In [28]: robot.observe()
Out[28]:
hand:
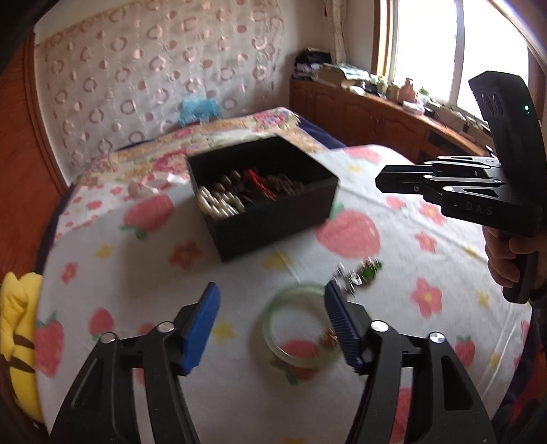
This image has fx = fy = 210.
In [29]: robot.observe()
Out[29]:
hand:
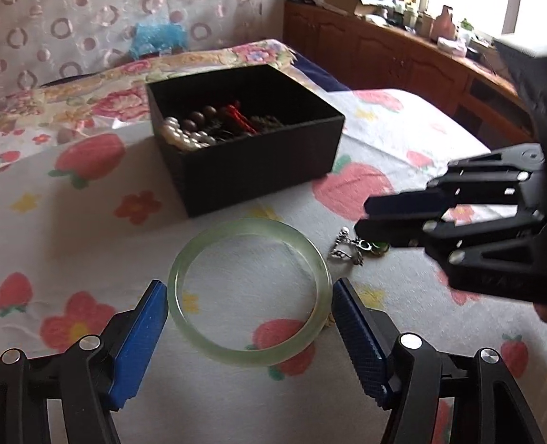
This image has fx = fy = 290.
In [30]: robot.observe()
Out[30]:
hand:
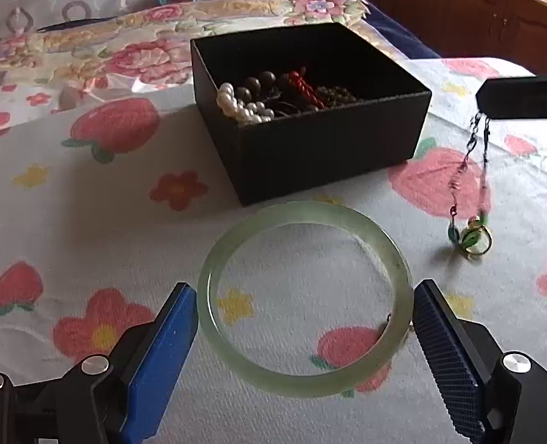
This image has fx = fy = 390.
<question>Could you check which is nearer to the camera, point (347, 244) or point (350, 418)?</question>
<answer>point (350, 418)</answer>
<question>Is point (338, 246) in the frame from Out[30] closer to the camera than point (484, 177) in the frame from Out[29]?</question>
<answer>no</answer>
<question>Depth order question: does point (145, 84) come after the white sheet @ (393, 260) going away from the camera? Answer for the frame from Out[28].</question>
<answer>yes</answer>
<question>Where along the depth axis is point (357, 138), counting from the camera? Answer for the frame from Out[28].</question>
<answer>4.8 feet</answer>
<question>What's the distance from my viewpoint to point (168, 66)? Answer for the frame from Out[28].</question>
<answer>4.2 feet</answer>
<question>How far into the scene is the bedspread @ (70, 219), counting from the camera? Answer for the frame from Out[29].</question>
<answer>0.6 feet</answer>
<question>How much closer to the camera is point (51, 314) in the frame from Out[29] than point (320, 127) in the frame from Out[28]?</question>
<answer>5.4 feet</answer>
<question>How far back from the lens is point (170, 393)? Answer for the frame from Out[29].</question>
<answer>0.4 feet</answer>
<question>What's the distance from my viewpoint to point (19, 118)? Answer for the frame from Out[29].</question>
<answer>2.4 feet</answer>
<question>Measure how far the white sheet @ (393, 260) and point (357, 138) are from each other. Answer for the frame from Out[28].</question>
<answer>5.1 feet</answer>
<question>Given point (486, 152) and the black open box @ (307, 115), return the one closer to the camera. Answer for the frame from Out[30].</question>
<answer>the black open box @ (307, 115)</answer>
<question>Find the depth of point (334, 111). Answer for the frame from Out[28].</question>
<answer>5.1 feet</answer>
